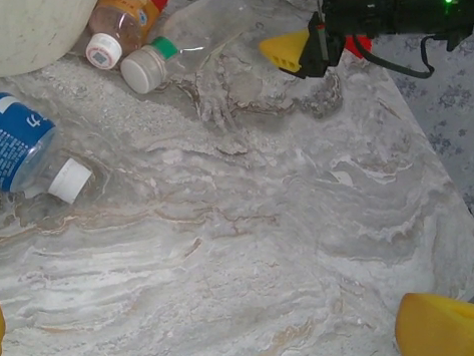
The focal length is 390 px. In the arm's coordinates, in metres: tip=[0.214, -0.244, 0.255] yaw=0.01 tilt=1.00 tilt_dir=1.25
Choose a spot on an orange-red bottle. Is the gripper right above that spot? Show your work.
Orange-red bottle: pixel (128, 8)
Where the gripper would land: (49, 354)
Gap right in the picture ~ 0.013 m
Gap up in the picture ~ 0.291 m
Picture right, in the arm's axes = (cos(yaw), sin(yaw)) = (cos(0.01), sin(0.01)) = (1.000, 0.010)
Picture up, in the arm's axes = (-sin(yaw), cos(yaw)) = (-0.010, 1.000)
Move = gap right * picture right + gap up * picture up = 0.013 * (1.000, 0.010) + 0.291 * (-0.010, 1.000) = (0.010, 0.291) m
New position = tip + move = (0.214, -0.244) + (0.010, 0.291) = (0.224, 0.047) m
Length of the move = sqrt(0.010**2 + 0.291**2) = 0.291 m
Lined up (within 0.02 m)? 0.291 >= 0.02, so no
